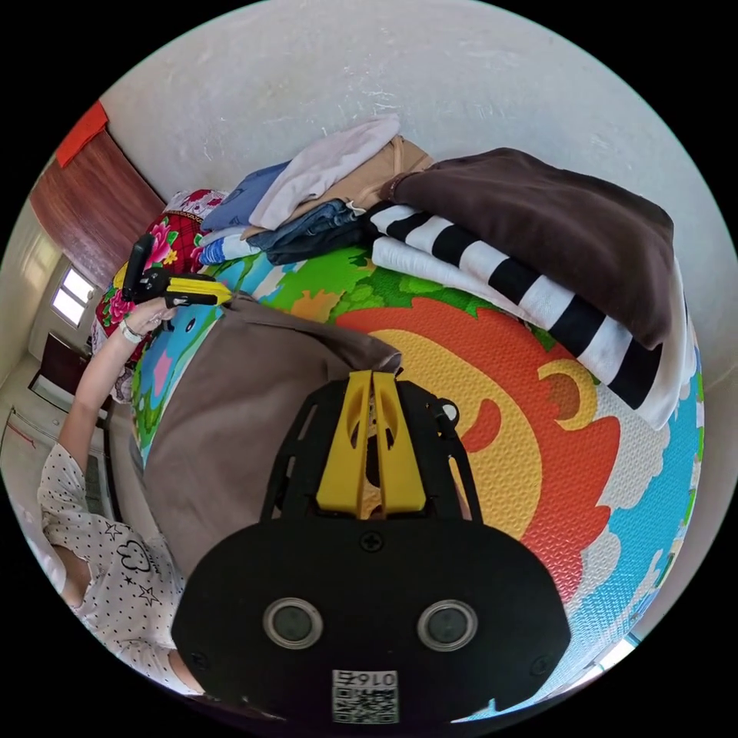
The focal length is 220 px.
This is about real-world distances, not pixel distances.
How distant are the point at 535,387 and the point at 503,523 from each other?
0.473 feet

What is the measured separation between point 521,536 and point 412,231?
0.365 m

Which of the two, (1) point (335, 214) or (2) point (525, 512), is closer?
(2) point (525, 512)

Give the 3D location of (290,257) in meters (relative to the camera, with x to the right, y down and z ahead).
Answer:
(-0.189, -0.285, 0.467)

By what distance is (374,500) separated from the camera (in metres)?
0.196

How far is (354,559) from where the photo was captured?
0.134 feet

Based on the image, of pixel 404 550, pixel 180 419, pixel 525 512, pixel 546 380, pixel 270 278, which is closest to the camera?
pixel 404 550

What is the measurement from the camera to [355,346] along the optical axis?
0.265 metres

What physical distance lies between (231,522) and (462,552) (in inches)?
13.25

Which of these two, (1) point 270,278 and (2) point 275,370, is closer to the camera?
(2) point 275,370

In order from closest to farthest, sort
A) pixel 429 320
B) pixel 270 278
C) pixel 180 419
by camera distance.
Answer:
pixel 429 320 → pixel 180 419 → pixel 270 278

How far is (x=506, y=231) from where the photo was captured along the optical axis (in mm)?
170

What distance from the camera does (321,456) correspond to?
0.072 meters

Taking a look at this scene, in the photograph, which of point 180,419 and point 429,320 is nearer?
point 429,320

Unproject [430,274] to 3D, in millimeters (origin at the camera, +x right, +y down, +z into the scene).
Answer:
(84, -132, 264)

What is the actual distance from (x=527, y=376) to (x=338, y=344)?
0.767 feet

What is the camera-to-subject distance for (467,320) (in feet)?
0.857

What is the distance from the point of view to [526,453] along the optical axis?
0.559 ft

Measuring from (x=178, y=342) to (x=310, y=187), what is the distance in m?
0.634

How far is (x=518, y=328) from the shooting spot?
0.232m

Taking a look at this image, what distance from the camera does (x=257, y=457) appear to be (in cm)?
26.2

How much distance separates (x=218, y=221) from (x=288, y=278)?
19.70 inches

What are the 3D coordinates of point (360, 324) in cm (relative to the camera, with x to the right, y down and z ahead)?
(-1.0, -7.4, 31.5)
